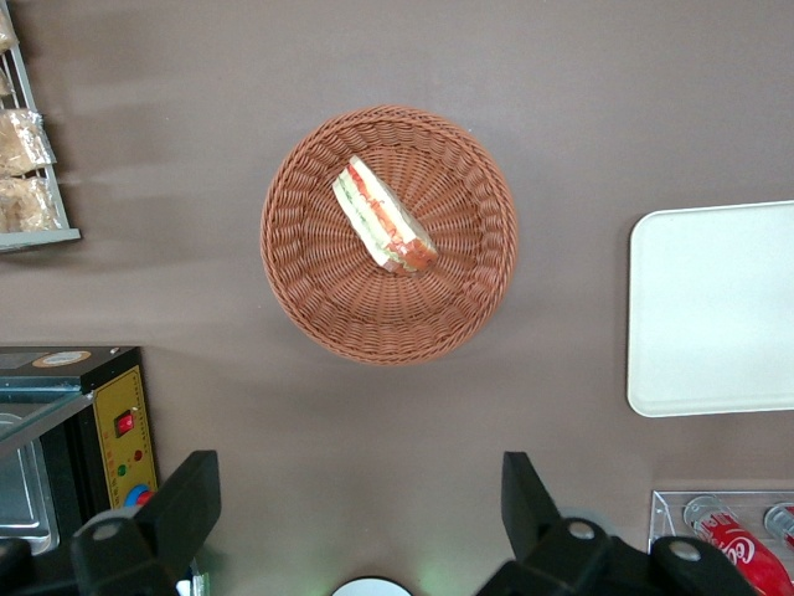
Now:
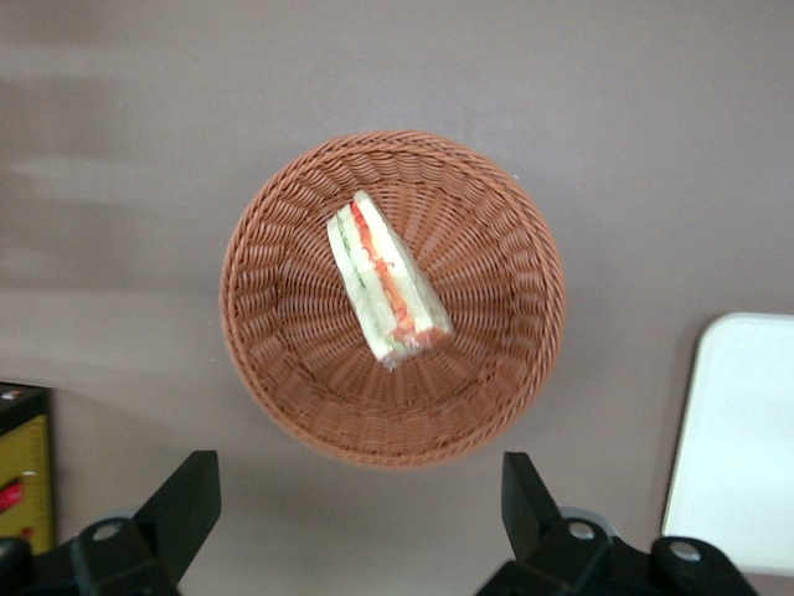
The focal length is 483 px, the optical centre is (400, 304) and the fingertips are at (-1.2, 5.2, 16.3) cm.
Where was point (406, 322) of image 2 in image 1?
[397, 237]
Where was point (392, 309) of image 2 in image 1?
[386, 230]
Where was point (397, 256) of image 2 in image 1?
[386, 196]
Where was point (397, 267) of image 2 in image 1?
[387, 203]
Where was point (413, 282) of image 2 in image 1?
[400, 214]
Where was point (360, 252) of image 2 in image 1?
[359, 198]
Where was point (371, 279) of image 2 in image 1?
[369, 214]
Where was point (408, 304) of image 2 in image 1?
[397, 225]
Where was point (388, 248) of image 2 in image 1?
[379, 192]
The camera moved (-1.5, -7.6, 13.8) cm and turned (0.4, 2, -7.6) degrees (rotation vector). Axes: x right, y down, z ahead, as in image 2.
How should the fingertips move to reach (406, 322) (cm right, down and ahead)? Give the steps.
Same point in image 1: (397, 237)
Lens distortion: small
Without the rotation = (397, 237) rotated by (-0.4, -2, 7.6) degrees = (389, 239)
Parallax in y = 239 - 322 = -83 px
Pixels from centre = 239 - 304 = -65 px
Depth = (focal length * move down - pixels from centre * move ahead) / parallax = (483 * (-7.6) - (-65) * 13.8) / (-83) = (-3670.8 - (-897)) / (-83) = -2773.8 / (-83) = 33.4 cm
Right of the camera = (x - centre x) * depth / focal length = (406 - 400) * 33.4 / 483 = 0.4 cm
Down from the camera = (y - centre y) * depth / focal length = (322 - 304) * 33.4 / 483 = 1.2 cm
Offset = (right, down, depth) - fingertips = (0.4, 1.2, 33.4) - (-1.2, 5.2, 16.3) = (1.6, -4.0, 17.1) cm
Between the fingers? no
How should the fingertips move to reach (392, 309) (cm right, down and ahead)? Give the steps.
Same point in image 1: (386, 230)
Lens distortion: small
Without the rotation = (386, 230) rotated by (-0.4, -2, 7.6) degrees = (379, 231)
Parallax in y = 231 - 309 = -78 px
Pixels from centre = 231 - 304 = -73 px
Depth = (focal length * move down - pixels from centre * move ahead) / parallax = (483 * (-7.6) - (-73) * 13.8) / (-78) = (-3670.8 - (-1007.4)) / (-78) = -2663.4 / (-78) = 34.1 cm
Right of the camera = (x - centre x) * depth / focal length = (392 - 400) * 34.1 / 483 = -0.6 cm
Down from the camera = (y - centre y) * depth / focal length = (309 - 304) * 34.1 / 483 = 0.4 cm
Offset = (right, down, depth) - fingertips = (-0.6, 0.4, 34.1) - (-1.2, 5.2, 16.3) = (0.6, -4.8, 17.8) cm
Between the fingers? no
